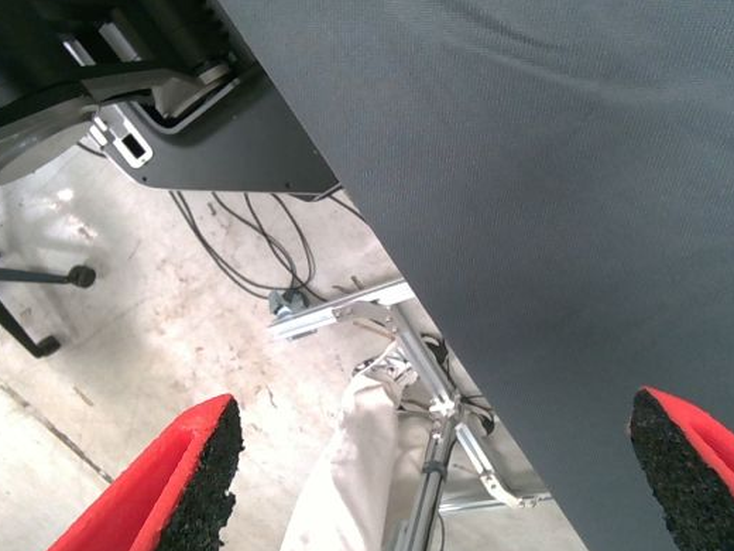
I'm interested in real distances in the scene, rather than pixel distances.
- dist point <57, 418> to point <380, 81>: 2334 millimeters.
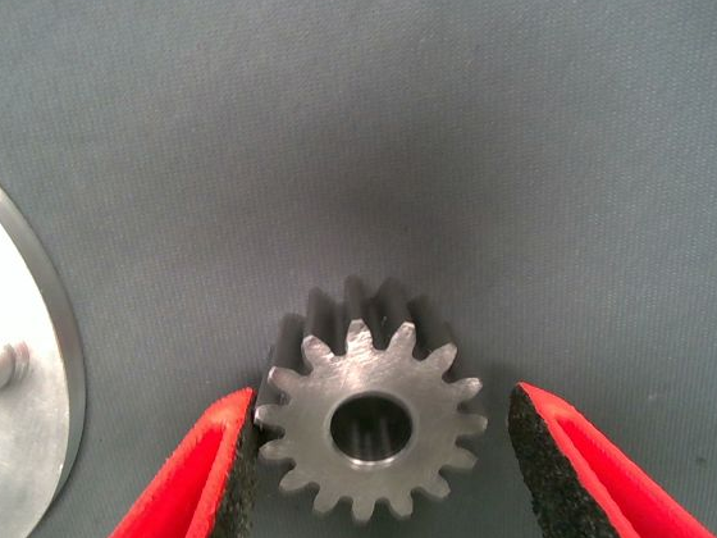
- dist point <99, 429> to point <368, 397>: 66 millimeters.
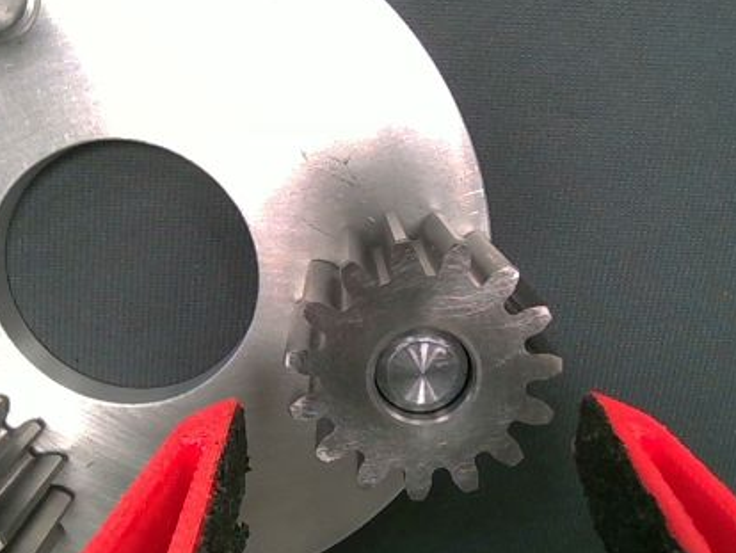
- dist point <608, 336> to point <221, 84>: 89 millimeters.
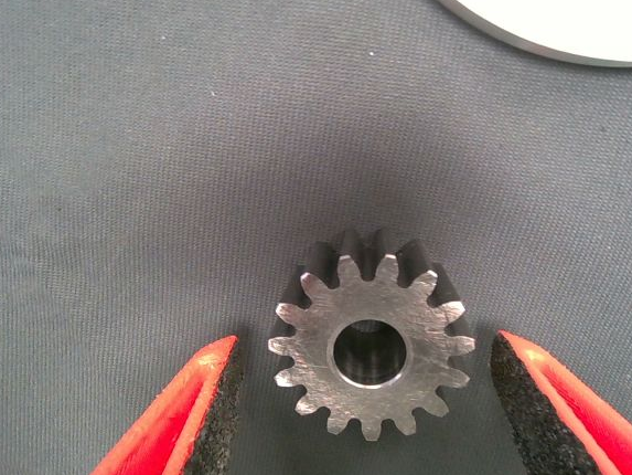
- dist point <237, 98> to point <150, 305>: 58 millimeters.
